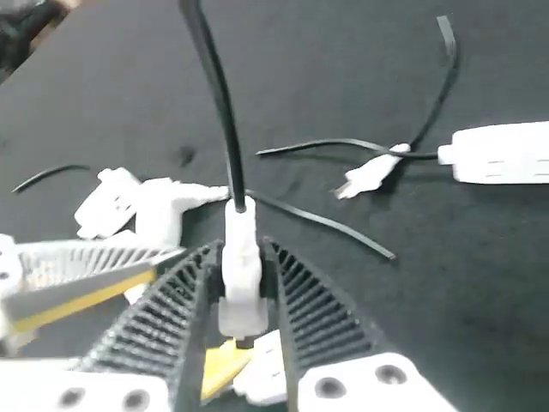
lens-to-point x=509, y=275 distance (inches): 7.6
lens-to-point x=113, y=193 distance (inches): 11.8
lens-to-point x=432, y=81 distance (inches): 11.1
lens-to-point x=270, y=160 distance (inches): 11.7
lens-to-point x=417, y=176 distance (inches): 9.6
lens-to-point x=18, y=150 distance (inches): 18.1
